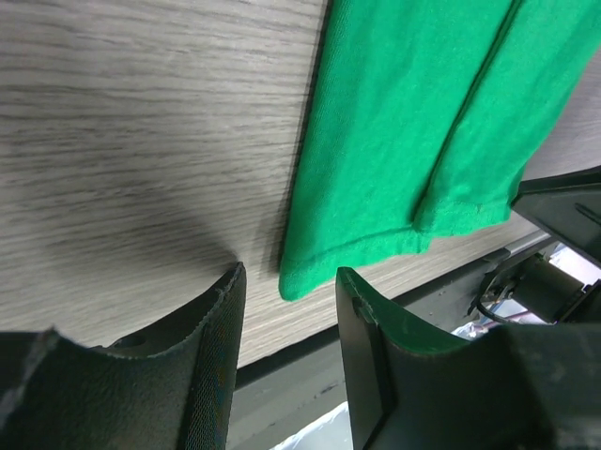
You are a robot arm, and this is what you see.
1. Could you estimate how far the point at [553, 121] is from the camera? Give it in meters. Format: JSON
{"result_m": 0.231}
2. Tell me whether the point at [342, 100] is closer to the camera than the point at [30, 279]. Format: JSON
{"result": false}
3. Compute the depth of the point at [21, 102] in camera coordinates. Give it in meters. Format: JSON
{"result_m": 0.076}
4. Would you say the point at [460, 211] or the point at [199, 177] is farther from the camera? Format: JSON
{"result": "point at [460, 211]"}
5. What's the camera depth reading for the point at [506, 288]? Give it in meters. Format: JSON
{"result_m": 0.424}
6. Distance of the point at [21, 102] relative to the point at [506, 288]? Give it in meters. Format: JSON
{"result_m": 0.467}
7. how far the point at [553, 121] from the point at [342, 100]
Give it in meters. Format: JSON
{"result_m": 0.183}
